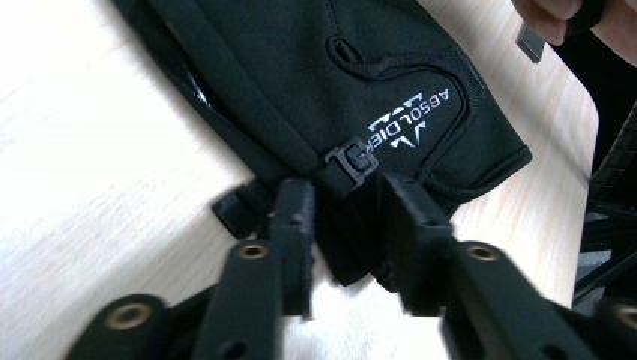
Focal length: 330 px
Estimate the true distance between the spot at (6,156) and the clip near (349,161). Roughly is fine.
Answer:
Roughly 9 cm in a straight line.
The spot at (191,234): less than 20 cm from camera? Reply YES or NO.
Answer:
YES
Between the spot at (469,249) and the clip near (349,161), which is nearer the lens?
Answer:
The spot at (469,249), it seems.
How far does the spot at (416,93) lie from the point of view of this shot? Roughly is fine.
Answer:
13 cm.
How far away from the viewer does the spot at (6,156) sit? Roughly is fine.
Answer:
It's 8 cm away.
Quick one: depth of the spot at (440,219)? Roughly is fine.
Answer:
Maybe 7 cm.
